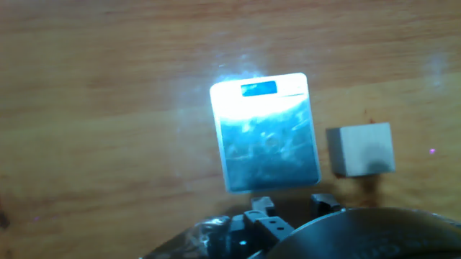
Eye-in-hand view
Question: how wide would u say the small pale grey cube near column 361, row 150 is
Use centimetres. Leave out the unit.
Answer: 6.1

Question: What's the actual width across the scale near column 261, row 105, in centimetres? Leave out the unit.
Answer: 10.5

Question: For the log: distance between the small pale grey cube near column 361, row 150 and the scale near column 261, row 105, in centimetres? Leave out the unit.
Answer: 11.3

